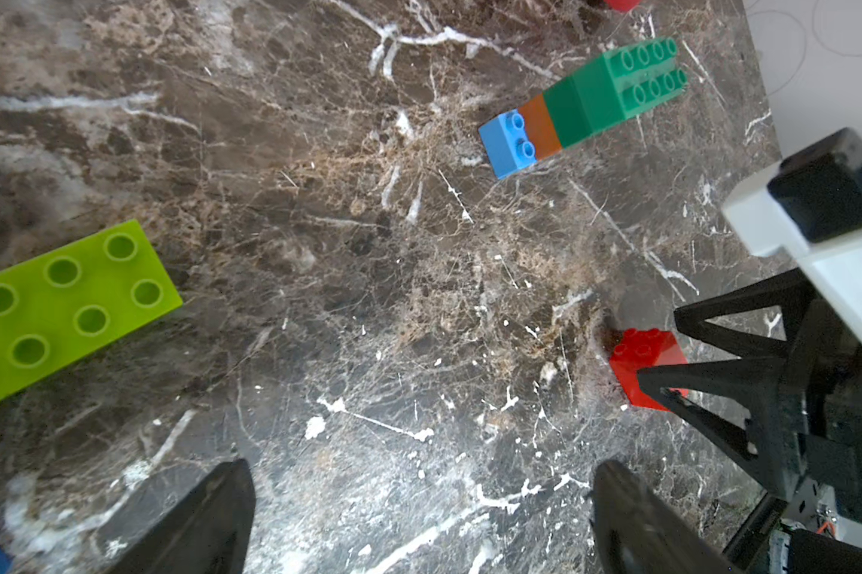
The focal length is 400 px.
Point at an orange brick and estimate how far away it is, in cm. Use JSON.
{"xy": [542, 125], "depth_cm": 23.0}
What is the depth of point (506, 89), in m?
0.264
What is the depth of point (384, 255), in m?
0.204
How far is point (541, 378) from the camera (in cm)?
24.7
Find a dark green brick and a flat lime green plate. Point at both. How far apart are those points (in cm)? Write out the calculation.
Dark green brick: at (614, 89), depth ≈ 19.4 cm
Flat lime green plate: at (29, 318), depth ≈ 12.0 cm
Offset across the image ≈ 23.0 cm
Depth offset = 19.4 - 12.0 = 7.4 cm
Distance = √(offset across the image² + depth offset²) = √(23.0² + 7.4²) = 24.2 cm
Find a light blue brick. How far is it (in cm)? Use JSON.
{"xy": [508, 145], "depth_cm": 23.4}
